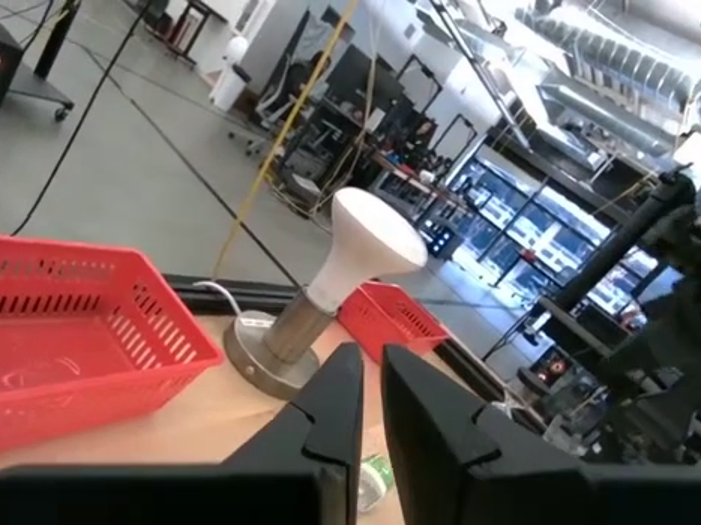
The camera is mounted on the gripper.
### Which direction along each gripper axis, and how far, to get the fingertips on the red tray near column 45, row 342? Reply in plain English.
Measured from the fingertips in gripper coordinates, the red tray near column 45, row 342 lies 7.2 in to the left, 3.4 in down and 6.7 in forward.

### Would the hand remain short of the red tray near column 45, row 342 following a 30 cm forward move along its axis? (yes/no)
No

